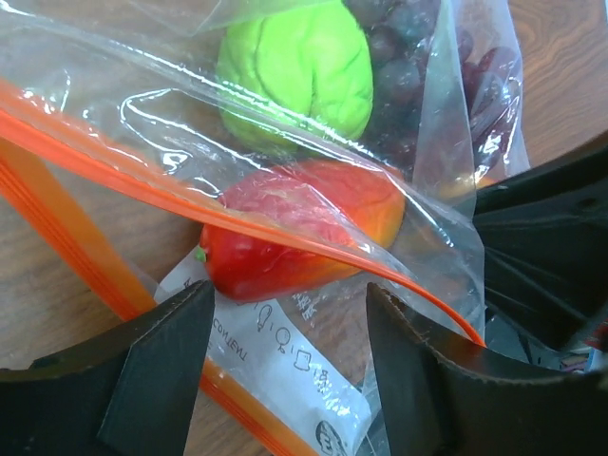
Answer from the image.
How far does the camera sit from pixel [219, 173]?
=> about 16.3 cm
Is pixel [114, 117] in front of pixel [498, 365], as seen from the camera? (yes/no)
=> no
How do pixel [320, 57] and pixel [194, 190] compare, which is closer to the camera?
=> pixel [320, 57]
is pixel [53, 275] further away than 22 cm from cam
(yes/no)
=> no
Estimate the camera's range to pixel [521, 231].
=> about 14.8 cm
